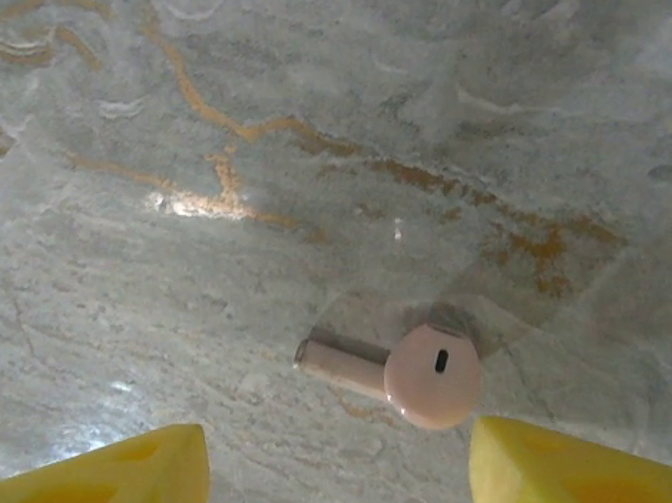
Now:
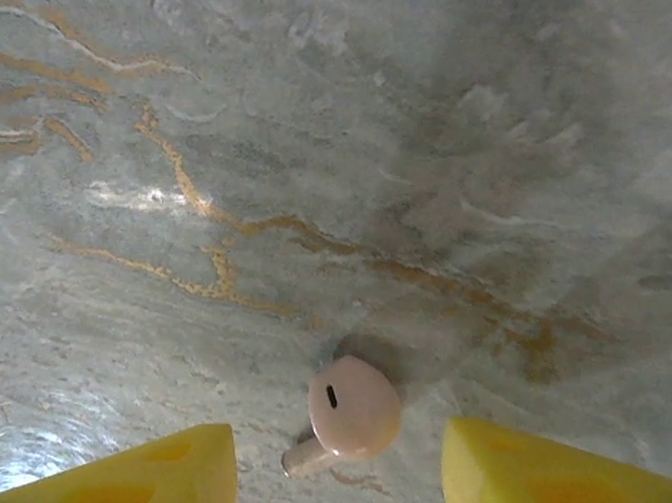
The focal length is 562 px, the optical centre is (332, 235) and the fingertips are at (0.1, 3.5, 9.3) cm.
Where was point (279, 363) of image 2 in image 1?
[284, 281]
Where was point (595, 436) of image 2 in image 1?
[614, 357]
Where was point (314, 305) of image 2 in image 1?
[316, 215]
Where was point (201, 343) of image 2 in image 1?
[208, 261]
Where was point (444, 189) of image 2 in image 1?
[440, 77]
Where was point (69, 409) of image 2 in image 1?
[88, 338]
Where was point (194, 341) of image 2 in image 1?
[201, 260]
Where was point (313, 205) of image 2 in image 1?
[310, 103]
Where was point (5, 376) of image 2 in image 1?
[28, 304]
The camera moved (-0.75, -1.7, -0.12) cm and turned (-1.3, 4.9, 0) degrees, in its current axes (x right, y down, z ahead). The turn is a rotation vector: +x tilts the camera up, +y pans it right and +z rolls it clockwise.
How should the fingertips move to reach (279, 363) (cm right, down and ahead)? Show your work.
Match in image 1: (284, 281)
Lens distortion: small
Without the rotation = (284, 281) rotated by (1.3, -4.9, 0) degrees = (235, 269)
Parallax in y = 269 − 363 = -94 px
Pixels from centre = 269 − 235 = 34 px
Depth = (focal length × move down − pixels from centre × move ahead) ÷ parallax = (562 × (-1.7) − 34 × (-0.12)) ÷ (-94) = (-955.4 − (-4.08)) ÷ (-94) = -951.32 ÷ (-94) = 10.1 cm
Right of the camera = (x − centre x) × depth ÷ focal length = (279 − 332) × 10.1 ÷ 562 = -1.0 cm
Down from the camera = (y − centre y) × depth ÷ focal length = (363 − 235) × 10.1 ÷ 562 = 2.3 cm
From the fingertips = (right, down, depth) − fingertips = (-1.0, 2.3, 10.1) − (0.1, 3.5, 9.3) = (-1.1, -1.2, 0.8) cm
Would the fingertips close on that exact spot? maybe
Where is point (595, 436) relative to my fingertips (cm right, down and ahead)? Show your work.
Match in image 1: (614, 357)
Lens distortion: small
Without the rotation = (614, 357) rotated by (1.3, -4.9, 0) degrees = (555, 339)
Parallax in y = 339 − 436 = -97 px
Pixels from centre = 339 − 235 = 104 px
Depth = (focal length × move down − pixels from centre × move ahead) ÷ parallax = (562 × (-1.7) − 104 × (-0.12)) ÷ (-97) = (-955.4 − (-12.48)) ÷ (-97) = -942.92 ÷ (-97) = 9.7 cm
Right of the camera = (x − centre x) × depth ÷ focal length = (595 − 332) × 9.7 ÷ 562 = 4.5 cm
Down from the camera = (y − centre y) × depth ÷ focal length = (436 − 235) × 9.7 ÷ 562 = 3.5 cm
From the fingertips = (right, down, depth) − fingertips = (4.5, 3.5, 9.7) − (0.1, 3.5, 9.3) = (4.4, 0.0, 0.4) cm
Would the fingertips close on that exact spot? maybe
